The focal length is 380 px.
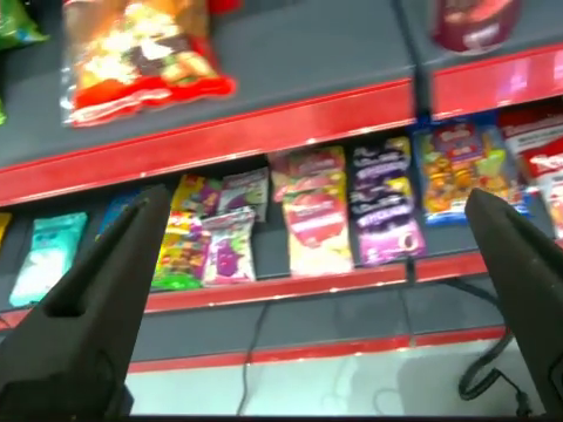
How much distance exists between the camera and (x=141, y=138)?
368 millimetres

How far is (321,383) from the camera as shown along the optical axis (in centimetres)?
105.0

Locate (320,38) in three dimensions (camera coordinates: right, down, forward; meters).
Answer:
(0.037, -0.163, 0.369)

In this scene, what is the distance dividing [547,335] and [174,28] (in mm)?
351

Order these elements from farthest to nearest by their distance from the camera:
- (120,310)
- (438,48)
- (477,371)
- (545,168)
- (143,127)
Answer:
(477,371) > (545,168) > (143,127) > (438,48) > (120,310)

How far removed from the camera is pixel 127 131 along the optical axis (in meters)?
0.375

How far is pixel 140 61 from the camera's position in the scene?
1.175 ft

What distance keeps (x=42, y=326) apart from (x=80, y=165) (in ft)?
1.170

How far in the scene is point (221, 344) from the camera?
3.524 feet

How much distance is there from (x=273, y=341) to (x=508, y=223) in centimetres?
100.3

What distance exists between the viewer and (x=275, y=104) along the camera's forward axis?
0.343 m

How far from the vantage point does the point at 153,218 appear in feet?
0.369

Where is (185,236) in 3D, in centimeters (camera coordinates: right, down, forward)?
(-19.4, 5.3, 79.3)

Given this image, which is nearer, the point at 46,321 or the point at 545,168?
the point at 46,321

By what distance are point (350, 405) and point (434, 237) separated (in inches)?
23.48

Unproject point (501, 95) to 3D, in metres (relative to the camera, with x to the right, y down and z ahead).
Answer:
(0.177, -0.093, 0.310)

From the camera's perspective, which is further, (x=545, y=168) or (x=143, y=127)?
(x=545, y=168)

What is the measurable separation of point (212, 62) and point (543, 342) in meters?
0.346

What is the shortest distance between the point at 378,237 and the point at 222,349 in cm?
61.2

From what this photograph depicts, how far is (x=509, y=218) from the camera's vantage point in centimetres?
11.1

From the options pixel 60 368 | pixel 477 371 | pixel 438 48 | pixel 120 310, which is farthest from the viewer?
pixel 477 371

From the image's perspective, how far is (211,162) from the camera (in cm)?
37.4
